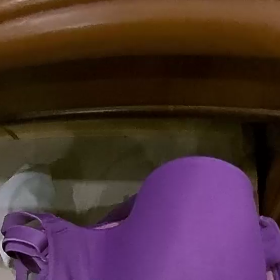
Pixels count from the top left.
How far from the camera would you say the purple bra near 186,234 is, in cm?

~9.7 cm.

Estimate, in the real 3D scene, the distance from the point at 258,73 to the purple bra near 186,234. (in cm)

~7.3 cm.

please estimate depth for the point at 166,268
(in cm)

~9.0 cm.

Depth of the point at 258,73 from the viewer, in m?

~0.123 m.

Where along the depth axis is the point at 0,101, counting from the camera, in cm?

~16.1 cm.

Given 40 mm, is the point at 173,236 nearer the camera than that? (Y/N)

N.

